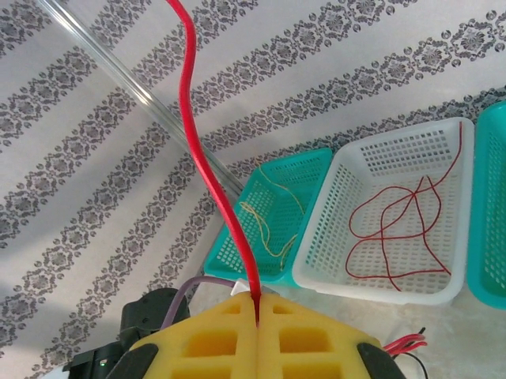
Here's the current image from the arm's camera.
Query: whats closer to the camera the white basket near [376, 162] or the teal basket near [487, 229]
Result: the teal basket
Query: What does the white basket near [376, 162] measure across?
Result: 268 mm
